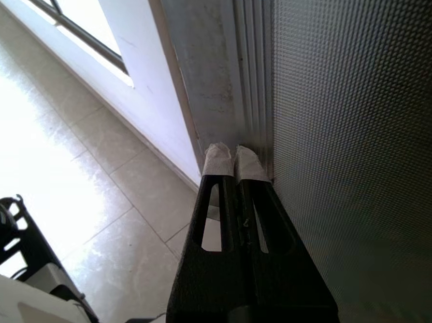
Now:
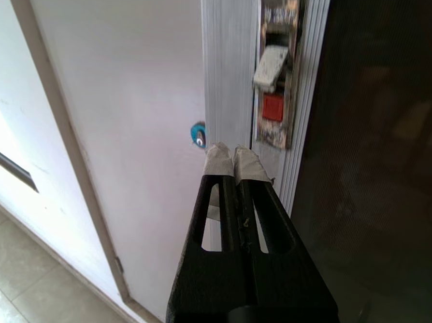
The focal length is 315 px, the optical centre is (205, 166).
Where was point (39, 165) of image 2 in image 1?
[128, 39]
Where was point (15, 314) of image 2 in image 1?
[112, 185]
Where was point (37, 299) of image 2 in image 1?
[129, 175]
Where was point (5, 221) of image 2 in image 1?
[101, 108]
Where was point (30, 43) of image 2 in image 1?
out of view
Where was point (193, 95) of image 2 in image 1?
out of view
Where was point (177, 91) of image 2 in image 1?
out of view
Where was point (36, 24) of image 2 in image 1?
out of view
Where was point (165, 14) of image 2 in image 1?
out of view
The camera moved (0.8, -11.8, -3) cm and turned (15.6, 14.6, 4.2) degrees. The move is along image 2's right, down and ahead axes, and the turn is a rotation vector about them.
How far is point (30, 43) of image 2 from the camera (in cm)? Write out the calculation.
Same point in image 1: out of view, so can't triangulate
Depth by eye ~ 72.9 cm
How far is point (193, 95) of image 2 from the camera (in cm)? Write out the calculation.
Same point in image 1: out of view, so can't triangulate
Depth by eye ~ 50.8 cm
